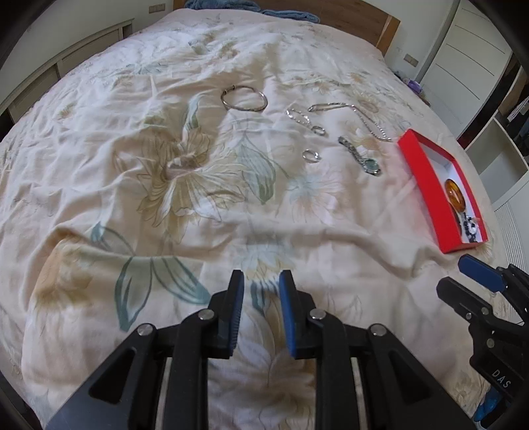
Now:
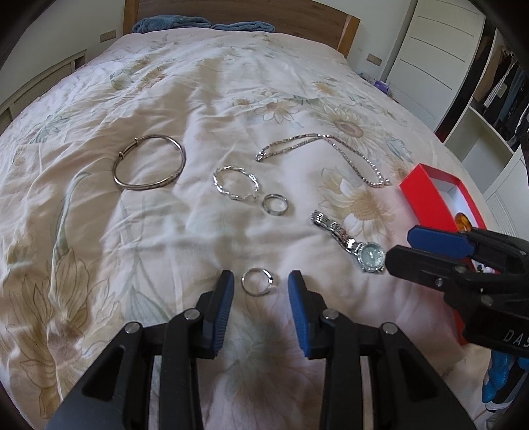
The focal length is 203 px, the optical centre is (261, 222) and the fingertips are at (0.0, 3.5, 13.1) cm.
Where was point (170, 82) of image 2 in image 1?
[250, 57]
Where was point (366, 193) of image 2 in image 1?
[372, 138]
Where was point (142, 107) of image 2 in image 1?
[236, 68]
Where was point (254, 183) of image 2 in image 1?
[307, 119]
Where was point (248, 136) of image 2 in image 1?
[303, 98]
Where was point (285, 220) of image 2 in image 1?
[323, 137]
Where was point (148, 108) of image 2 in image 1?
[240, 70]
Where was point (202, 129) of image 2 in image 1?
[277, 88]
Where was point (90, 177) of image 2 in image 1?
[209, 97]
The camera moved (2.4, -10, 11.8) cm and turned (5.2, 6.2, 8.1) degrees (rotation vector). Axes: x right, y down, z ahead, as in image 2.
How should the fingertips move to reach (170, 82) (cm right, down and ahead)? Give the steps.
Match in image 1: (250, 57)
Lens distortion: too large to triangulate
Depth by eye ~ 20.6 cm
Right of the camera ~ -12.4 cm
Down from the camera ~ -18.9 cm
Offset = (right, down, depth) - fingertips = (-12.4, -18.9, 20.6) - (0.0, 3.5, 13.1) = (-12.4, -22.4, 7.5) cm
Would closing now pinch that exact spot? no
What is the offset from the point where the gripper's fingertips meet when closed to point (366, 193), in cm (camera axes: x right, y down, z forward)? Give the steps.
Match in image 1: (372, 138)
Lens distortion: too large to triangulate
Depth by eye ~ 17.9 cm
Right of the camera ~ 10.2 cm
Down from the camera ~ -2.9 cm
Offset = (right, down, depth) - fingertips = (10.2, -2.9, 17.9) - (0.0, 3.5, 13.1) = (10.2, -6.4, 4.8) cm
Would closing now pinch that exact spot? no
